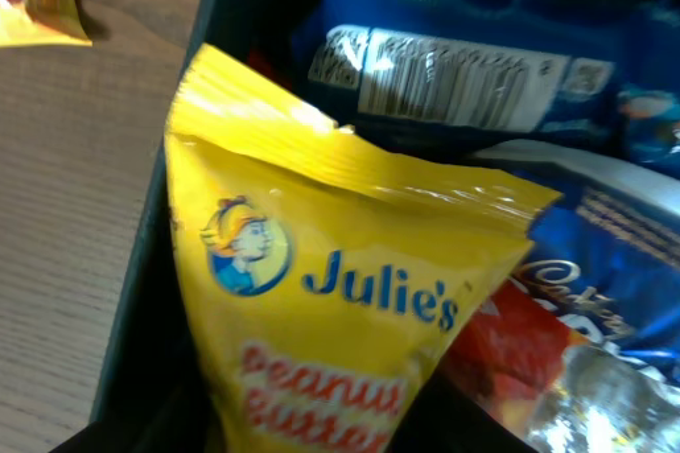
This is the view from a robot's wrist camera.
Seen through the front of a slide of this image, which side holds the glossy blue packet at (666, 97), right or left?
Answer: Right.
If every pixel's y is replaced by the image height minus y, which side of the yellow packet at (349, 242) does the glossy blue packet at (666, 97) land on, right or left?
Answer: Right.
